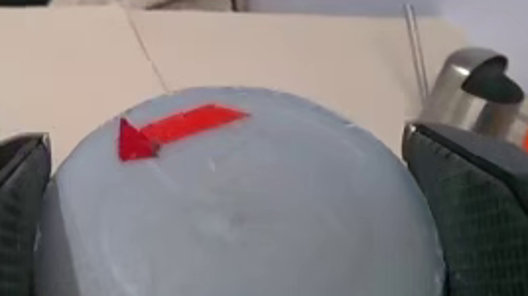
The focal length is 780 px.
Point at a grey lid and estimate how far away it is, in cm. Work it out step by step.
Pixel: (243, 281)
Opposite edges: (38, 280), (442, 280)
Apparent span = 442 - 38 = 404 px
True span ≈ 4.5 cm
Distance = focal length · true span / apparent span = 780 · 4.5 / 404 = 8.7 cm
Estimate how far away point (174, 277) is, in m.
0.083
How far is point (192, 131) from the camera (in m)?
0.100
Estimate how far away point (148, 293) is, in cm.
8.2
